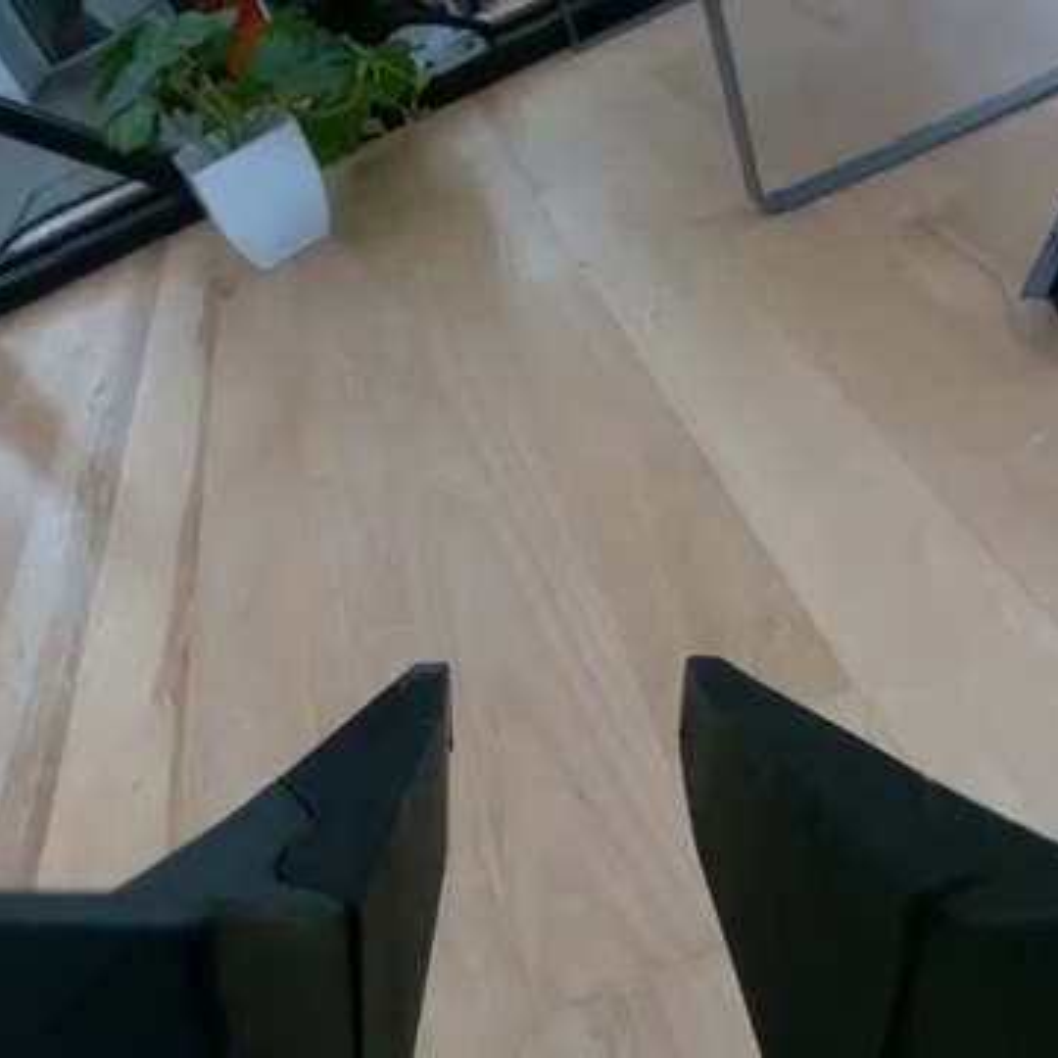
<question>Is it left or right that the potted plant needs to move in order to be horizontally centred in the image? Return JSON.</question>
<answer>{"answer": "right"}</answer>
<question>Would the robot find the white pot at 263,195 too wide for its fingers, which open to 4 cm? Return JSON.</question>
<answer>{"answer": true}</answer>
